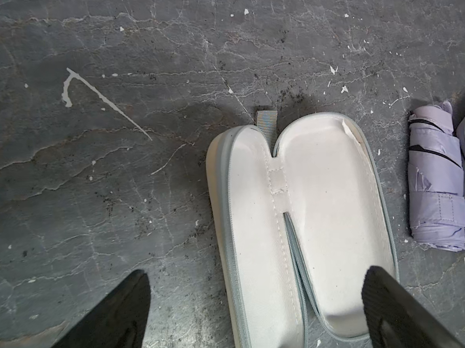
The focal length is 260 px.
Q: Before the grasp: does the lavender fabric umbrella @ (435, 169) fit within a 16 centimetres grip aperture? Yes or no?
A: yes
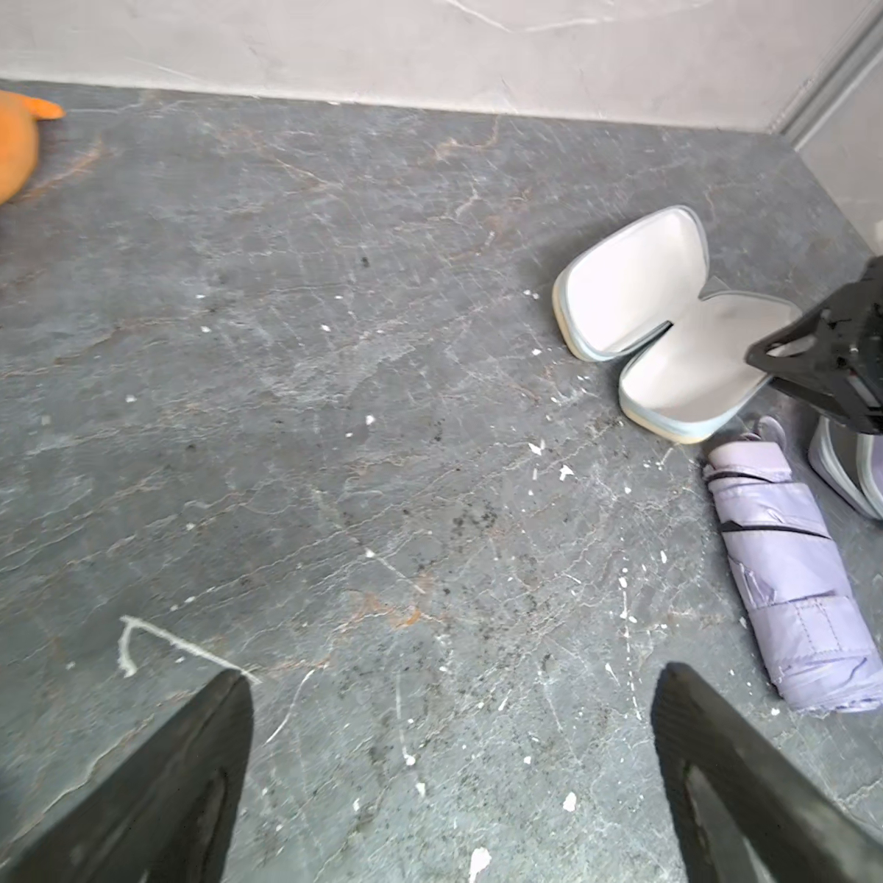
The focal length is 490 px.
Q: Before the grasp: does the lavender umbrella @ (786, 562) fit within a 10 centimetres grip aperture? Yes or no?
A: yes
